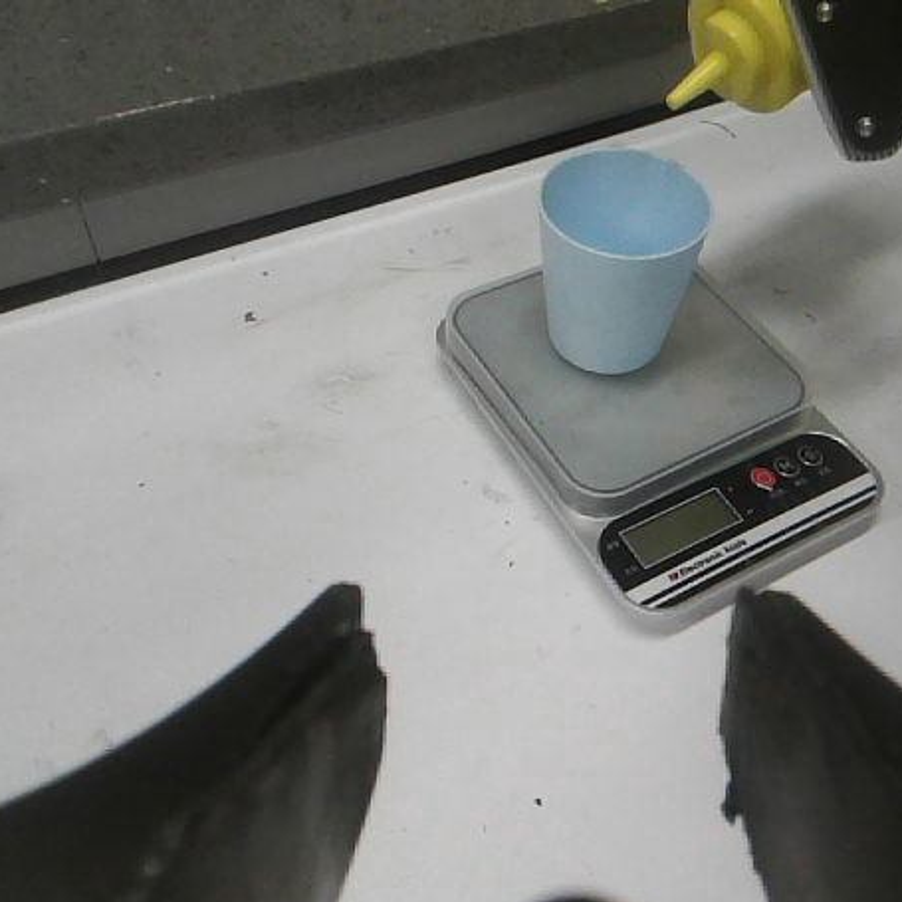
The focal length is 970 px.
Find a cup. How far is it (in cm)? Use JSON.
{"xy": [625, 217], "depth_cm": 45.2}
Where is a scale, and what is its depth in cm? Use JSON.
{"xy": [694, 474], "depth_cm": 44.4}
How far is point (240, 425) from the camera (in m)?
0.475
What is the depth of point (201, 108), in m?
0.488
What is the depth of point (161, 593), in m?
0.413
